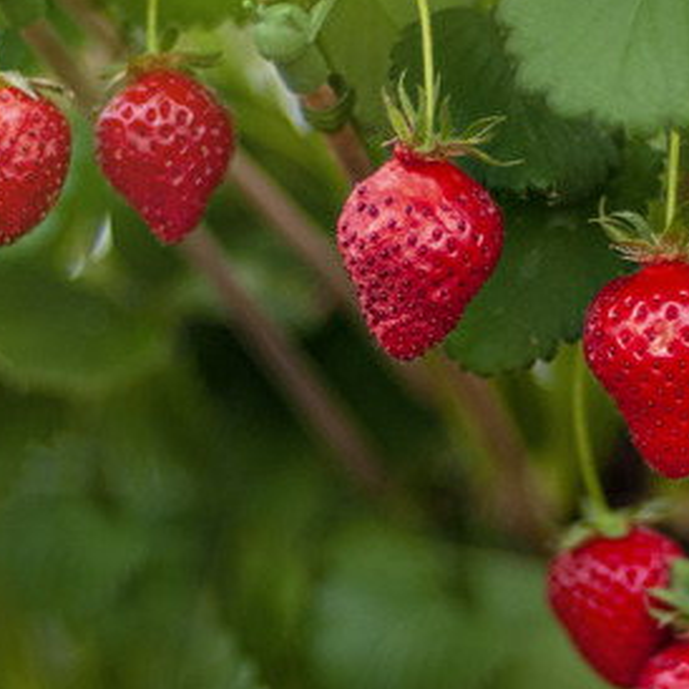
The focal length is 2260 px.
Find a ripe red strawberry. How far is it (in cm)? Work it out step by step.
Location: (672, 358)
Edge pixels: (665, 257), (677, 479)
Size in pixels = sqrt((677 - 665)**2 + (479 - 257)**2) = 222 px
Actual size ~ 3.5 cm
Depth = focal length * actual size / size in pixels = 2260 * 3.5 / 222 = 35.6 cm
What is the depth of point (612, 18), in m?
0.335
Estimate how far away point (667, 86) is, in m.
0.329
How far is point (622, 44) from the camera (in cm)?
33.3
